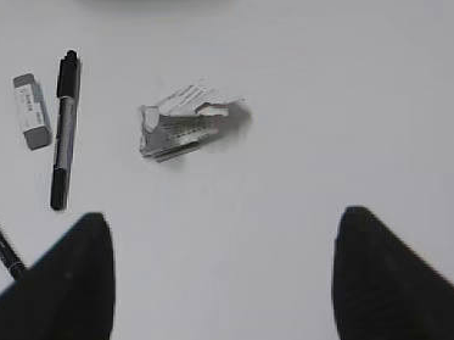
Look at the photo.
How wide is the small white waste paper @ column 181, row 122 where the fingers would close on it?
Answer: Something like 4.1 cm.
